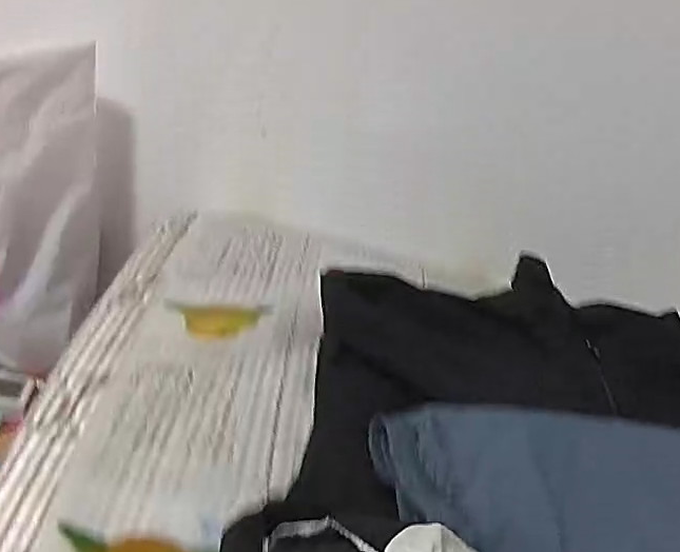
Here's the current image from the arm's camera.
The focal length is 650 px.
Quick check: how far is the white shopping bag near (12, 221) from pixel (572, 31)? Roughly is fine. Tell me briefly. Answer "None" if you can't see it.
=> ~58 cm
